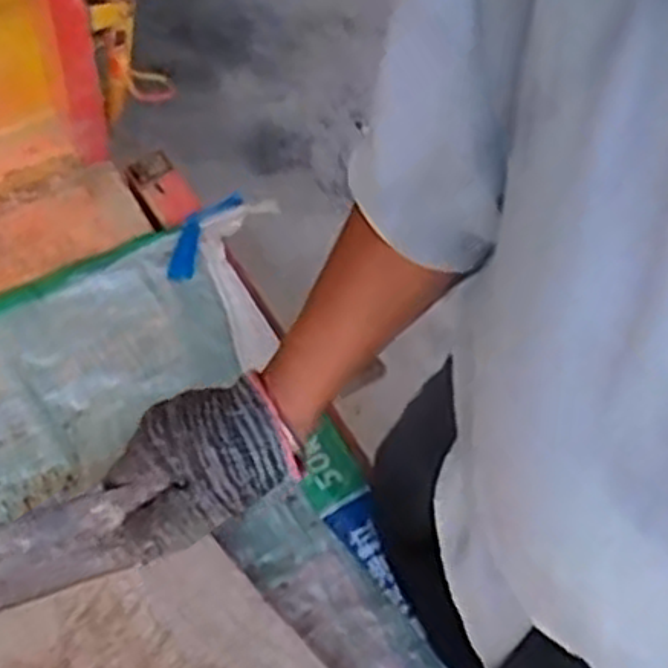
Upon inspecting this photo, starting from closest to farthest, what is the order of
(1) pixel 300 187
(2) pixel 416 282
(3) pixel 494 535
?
(3) pixel 494 535 < (2) pixel 416 282 < (1) pixel 300 187

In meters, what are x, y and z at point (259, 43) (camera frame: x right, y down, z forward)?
(-0.124, -0.482, 1.627)

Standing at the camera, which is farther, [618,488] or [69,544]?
[69,544]

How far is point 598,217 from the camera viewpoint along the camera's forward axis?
287mm

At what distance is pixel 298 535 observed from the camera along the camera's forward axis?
0.759 meters

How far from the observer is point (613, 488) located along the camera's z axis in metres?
0.309

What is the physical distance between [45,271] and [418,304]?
15.82 inches

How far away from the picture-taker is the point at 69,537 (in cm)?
55.4

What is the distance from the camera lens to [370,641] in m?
0.729

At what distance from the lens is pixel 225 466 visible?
55.5cm

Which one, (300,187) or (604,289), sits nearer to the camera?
(604,289)

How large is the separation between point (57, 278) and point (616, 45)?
0.637 metres

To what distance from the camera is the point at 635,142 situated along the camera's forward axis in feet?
0.886

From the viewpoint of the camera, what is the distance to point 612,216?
0.929 ft

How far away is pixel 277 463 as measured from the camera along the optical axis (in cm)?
56.6

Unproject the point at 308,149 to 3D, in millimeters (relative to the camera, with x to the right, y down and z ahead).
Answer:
(-42, -296, 1580)

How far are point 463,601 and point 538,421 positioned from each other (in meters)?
0.226

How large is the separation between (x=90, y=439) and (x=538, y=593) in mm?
486

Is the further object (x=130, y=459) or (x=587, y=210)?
(x=130, y=459)

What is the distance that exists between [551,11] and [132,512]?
38.3cm

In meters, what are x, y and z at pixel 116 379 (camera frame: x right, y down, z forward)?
(-0.174, 0.037, 0.792)

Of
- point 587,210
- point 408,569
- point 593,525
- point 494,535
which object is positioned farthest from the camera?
point 408,569

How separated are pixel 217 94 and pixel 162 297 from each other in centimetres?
85.0
